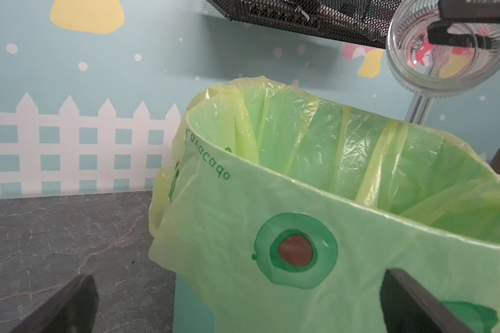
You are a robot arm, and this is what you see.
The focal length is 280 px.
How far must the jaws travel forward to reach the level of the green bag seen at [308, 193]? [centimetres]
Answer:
4.3
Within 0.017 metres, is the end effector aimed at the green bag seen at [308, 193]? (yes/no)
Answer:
no
